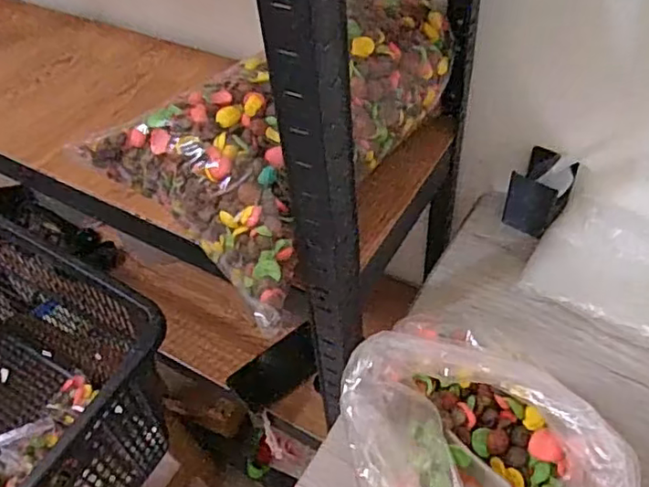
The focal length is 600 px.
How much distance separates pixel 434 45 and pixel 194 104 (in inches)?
9.98

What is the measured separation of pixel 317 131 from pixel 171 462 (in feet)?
3.128

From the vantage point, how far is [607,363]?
58.9 cm

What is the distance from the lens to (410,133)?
0.615 metres

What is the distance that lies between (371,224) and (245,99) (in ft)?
0.603

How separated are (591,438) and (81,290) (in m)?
0.896

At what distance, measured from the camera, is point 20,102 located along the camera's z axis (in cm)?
83.6

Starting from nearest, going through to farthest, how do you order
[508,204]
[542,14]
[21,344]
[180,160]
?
[180,160], [542,14], [508,204], [21,344]

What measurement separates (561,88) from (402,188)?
0.685 feet

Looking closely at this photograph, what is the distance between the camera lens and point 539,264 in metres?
0.650

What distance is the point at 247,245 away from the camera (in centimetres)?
49.5

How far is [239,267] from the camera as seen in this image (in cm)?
51.3

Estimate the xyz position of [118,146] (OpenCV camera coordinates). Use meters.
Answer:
(-0.184, -0.086, 0.528)

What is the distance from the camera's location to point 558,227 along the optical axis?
0.679m

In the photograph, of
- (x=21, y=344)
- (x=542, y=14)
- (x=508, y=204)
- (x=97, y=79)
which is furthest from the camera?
(x=21, y=344)

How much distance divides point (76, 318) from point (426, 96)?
0.730 meters

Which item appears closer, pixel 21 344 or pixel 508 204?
pixel 508 204

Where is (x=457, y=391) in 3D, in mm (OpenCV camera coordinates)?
(103, 114, 461)

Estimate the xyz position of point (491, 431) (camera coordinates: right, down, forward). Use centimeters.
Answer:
(12.4, 13.9, 44.3)

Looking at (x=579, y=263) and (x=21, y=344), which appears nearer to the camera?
(x=579, y=263)

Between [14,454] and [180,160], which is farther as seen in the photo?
[14,454]

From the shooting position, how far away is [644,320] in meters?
0.559

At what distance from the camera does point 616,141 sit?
2.047ft
